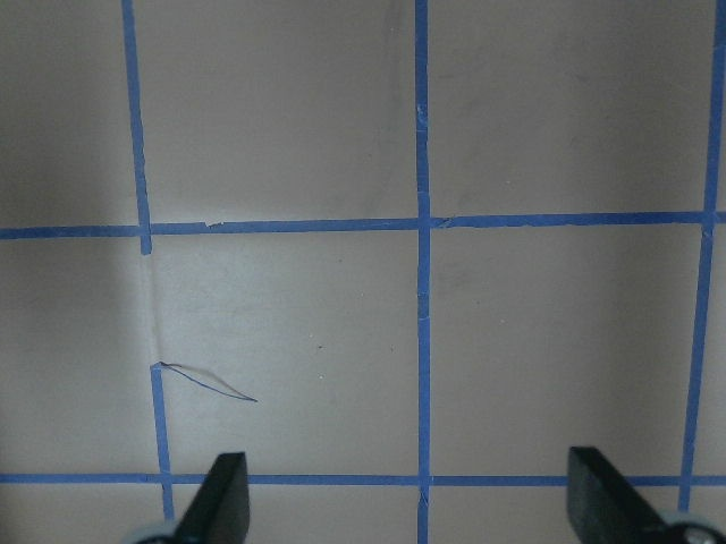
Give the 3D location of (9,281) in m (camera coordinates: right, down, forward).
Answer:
(-0.326, 0.009, 0.481)

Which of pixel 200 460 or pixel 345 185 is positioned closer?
pixel 345 185

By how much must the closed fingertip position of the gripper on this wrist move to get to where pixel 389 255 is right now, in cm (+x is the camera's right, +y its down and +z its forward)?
(1.0, -7.2, 30.2)

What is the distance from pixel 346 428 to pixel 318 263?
0.516 ft

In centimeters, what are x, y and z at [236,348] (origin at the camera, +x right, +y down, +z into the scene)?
(-11.8, 7.0, 48.2)

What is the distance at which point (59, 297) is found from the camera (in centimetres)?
48.2

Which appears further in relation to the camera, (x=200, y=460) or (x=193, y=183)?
(x=200, y=460)

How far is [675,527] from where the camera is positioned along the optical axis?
0.106 m

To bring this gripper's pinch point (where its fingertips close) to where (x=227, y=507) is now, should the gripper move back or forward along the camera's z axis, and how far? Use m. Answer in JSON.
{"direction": "back", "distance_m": 0.035}

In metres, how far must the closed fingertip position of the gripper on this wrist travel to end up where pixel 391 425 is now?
0.339

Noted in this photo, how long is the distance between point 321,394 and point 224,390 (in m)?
0.091

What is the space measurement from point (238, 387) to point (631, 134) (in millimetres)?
407

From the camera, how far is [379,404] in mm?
485

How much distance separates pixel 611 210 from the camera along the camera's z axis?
447 mm

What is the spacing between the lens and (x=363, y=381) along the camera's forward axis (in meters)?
0.482

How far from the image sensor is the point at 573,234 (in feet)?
1.483

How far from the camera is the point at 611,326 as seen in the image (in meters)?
0.464

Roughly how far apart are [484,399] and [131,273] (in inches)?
13.37

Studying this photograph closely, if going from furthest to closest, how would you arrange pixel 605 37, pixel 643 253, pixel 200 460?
pixel 200 460, pixel 643 253, pixel 605 37

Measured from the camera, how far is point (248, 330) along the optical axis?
0.479 m

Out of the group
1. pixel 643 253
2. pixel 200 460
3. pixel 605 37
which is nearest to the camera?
pixel 605 37

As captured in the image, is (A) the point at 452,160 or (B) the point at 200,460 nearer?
(A) the point at 452,160

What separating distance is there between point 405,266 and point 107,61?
0.308 metres

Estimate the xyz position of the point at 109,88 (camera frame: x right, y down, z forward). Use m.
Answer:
(-0.218, -0.156, 0.449)

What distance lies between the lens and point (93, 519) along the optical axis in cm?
51.8

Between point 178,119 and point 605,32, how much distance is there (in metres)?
0.359

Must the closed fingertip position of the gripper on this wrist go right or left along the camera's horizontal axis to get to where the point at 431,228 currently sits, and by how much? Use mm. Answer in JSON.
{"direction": "right", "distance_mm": 46}
